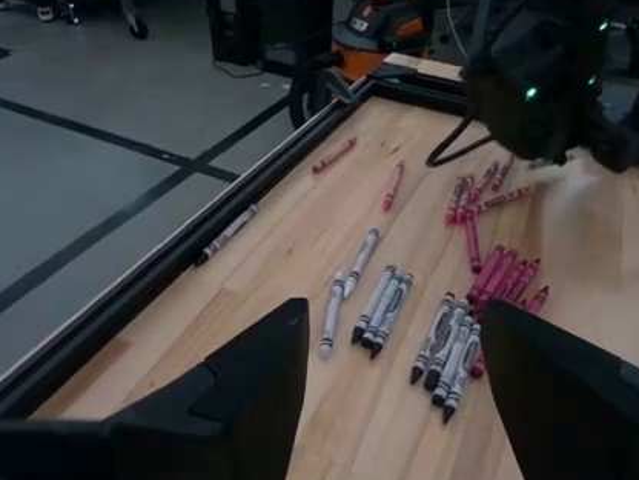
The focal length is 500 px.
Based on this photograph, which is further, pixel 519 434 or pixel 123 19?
pixel 123 19

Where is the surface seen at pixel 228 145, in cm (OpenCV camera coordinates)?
(-40.9, -42.9, 229.4)

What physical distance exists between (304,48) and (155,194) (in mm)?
1354

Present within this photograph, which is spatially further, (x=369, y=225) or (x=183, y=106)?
(x=183, y=106)

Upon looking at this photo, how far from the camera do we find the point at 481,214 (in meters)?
0.49

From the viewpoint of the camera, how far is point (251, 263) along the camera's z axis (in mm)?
430

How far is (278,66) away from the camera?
2.97m

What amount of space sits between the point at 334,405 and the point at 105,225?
169.5 centimetres

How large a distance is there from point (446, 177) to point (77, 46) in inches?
131.67

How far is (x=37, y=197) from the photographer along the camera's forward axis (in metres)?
1.96

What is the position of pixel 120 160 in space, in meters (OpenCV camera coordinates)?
(-0.835, -0.335, 2.169)

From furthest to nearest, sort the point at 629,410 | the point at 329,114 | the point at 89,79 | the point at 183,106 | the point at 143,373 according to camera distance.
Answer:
the point at 89,79
the point at 183,106
the point at 329,114
the point at 143,373
the point at 629,410

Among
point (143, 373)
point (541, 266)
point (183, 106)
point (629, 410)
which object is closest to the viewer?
point (629, 410)

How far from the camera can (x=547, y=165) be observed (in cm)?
56.5

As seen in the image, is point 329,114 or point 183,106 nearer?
point 329,114

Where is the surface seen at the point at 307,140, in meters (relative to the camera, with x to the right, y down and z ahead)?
(-0.012, -0.114, 0.574)

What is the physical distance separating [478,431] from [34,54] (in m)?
3.54

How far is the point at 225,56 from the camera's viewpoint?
308.6cm

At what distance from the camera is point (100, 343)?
14.07 inches

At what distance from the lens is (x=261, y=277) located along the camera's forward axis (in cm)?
41.6

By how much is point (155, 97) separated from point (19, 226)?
1.12 meters

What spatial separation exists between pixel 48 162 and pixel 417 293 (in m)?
2.16

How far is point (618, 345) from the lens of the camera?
1.188 feet
